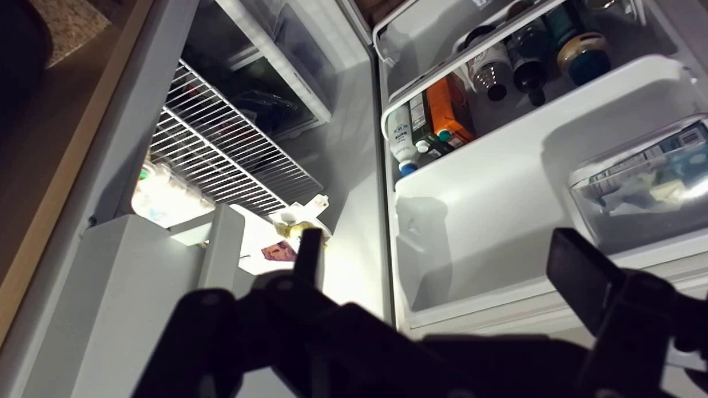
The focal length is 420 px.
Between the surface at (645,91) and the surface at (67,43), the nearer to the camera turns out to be the surface at (67,43).
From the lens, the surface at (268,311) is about 110 millimeters away.
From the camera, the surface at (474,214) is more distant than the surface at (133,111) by 456 millimeters.
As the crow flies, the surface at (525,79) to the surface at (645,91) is 242 millimeters.
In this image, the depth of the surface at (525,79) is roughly 926 millimeters.
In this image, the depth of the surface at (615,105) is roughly 774 millimeters.
